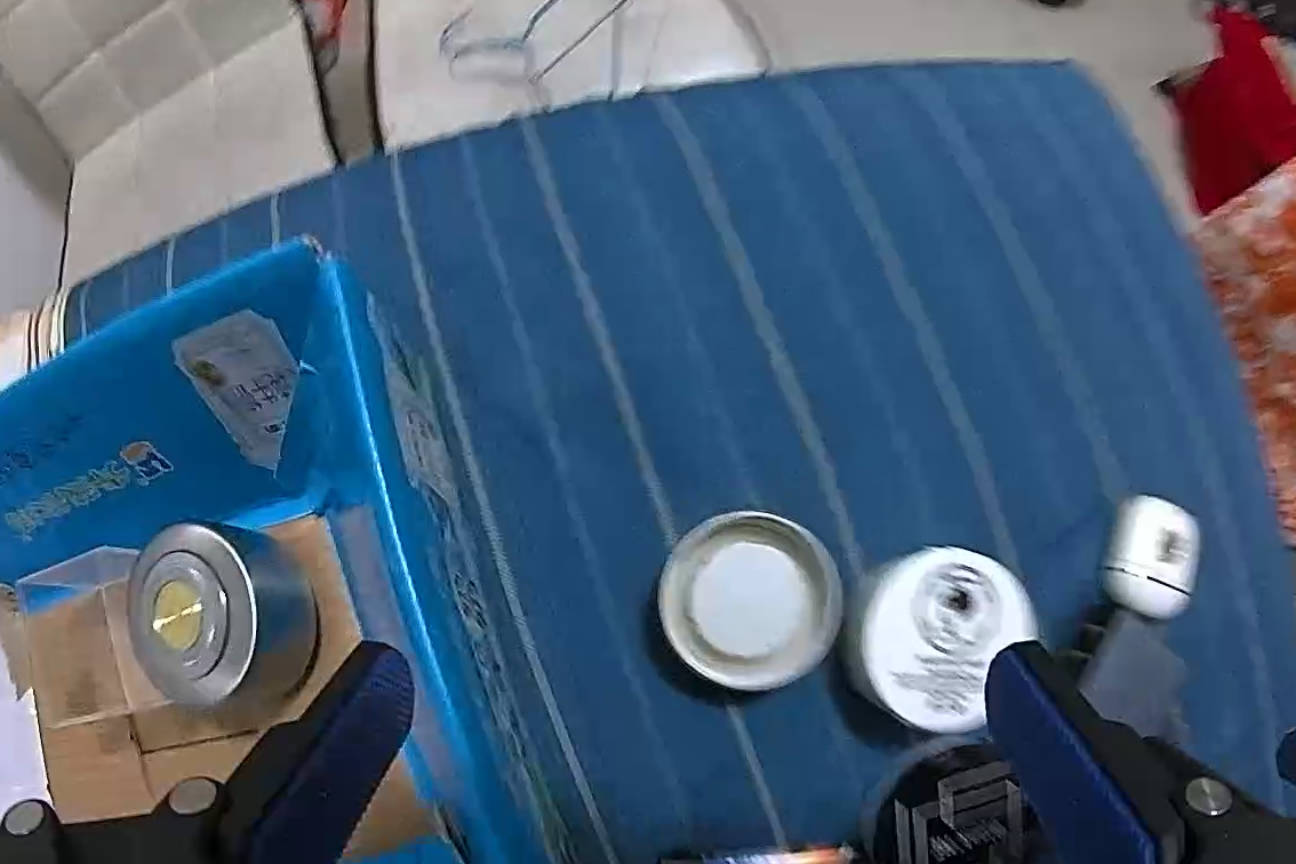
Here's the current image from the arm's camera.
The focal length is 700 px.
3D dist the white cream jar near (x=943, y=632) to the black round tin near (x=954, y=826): 7.9 centimetres
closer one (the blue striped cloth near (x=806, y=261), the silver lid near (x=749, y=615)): the silver lid
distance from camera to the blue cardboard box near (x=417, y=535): 16.5 centimetres
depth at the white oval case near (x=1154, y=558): 25.6 centimetres
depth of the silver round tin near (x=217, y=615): 19.0 centimetres
